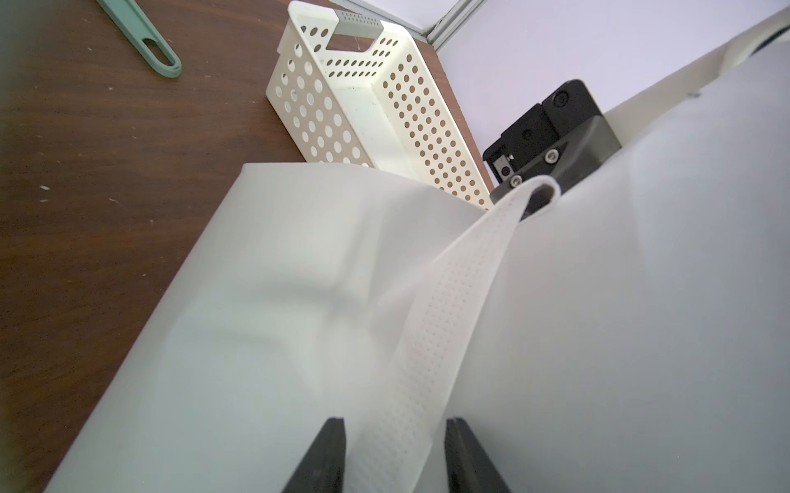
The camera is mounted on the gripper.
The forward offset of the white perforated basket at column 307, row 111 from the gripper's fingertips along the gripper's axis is 23cm.
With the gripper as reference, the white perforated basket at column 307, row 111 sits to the left.
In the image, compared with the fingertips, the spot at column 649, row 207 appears higher.
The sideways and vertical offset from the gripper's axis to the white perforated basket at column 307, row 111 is 8cm left and 9cm up.
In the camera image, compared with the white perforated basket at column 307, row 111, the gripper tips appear lower.
